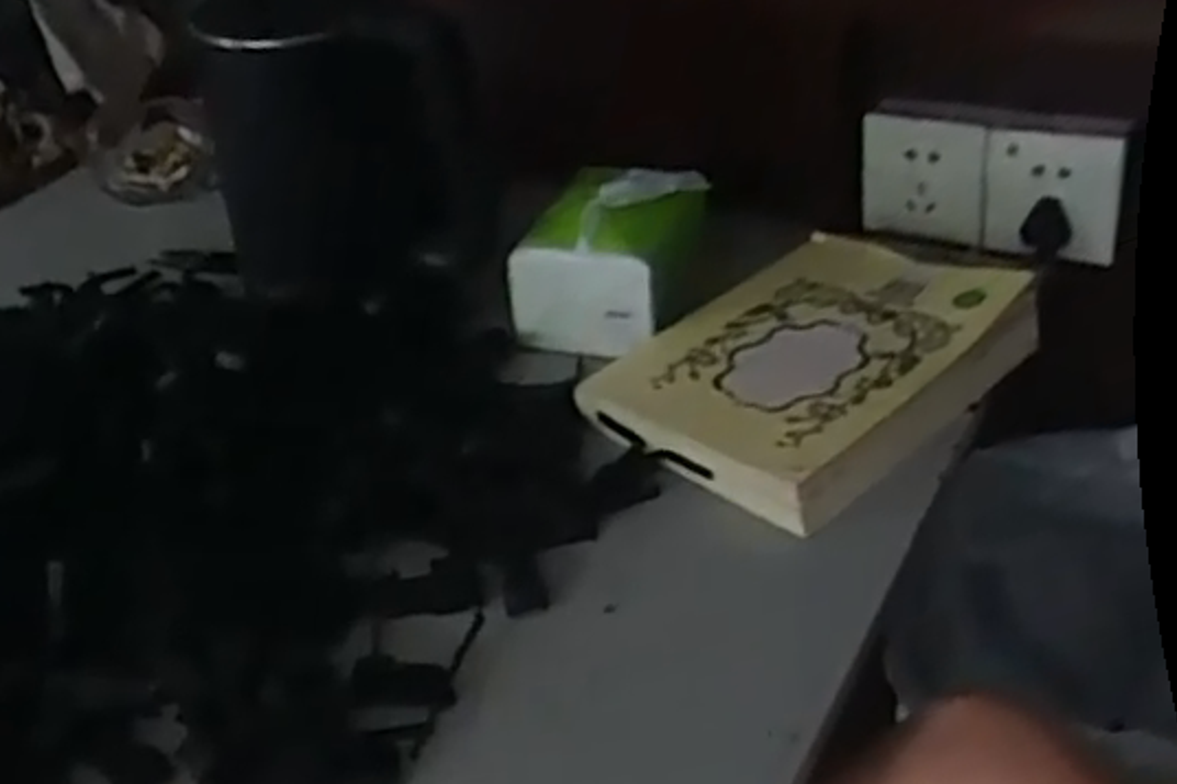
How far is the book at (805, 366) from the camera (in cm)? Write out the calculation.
Edge pixels: (694, 482), (1031, 270)
Actual size ≈ 23.0 cm
Size in the image = sqrt((1031 - 694)^2 + (482 - 270)^2) = 398 px
Focal length ≈ 1300 px
Distance from the camera = focal length * actual size / size in the image = 1300 * 23.0 / 398 = 75.1 cm
